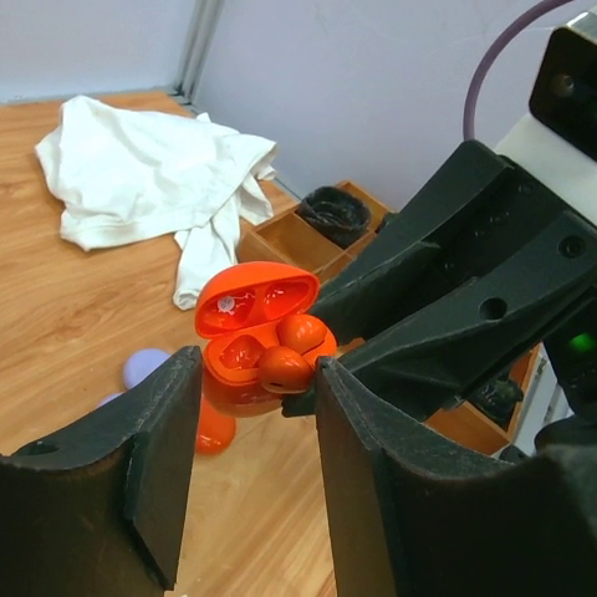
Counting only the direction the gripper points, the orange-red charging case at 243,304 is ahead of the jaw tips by 22 mm.
